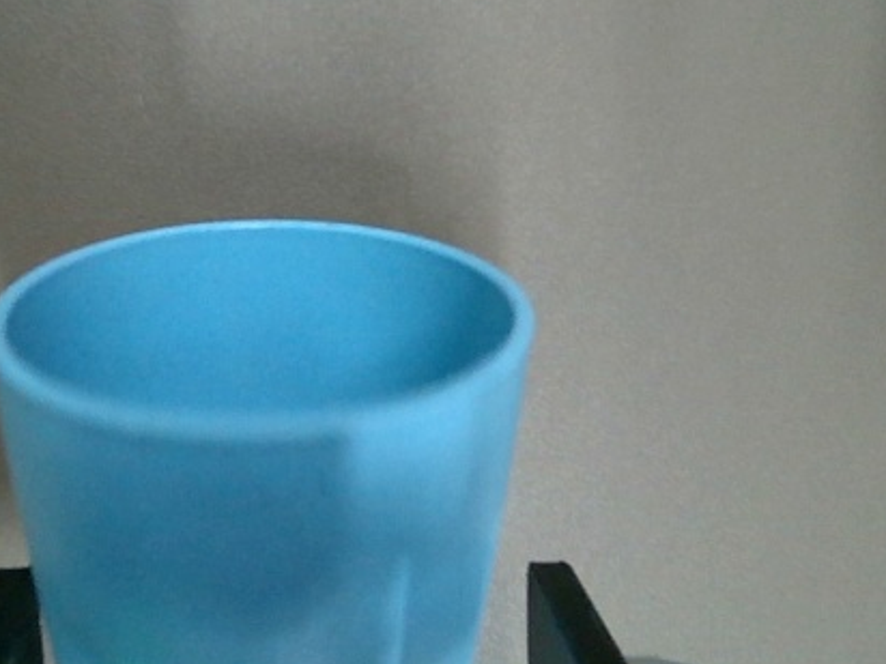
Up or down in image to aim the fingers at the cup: up
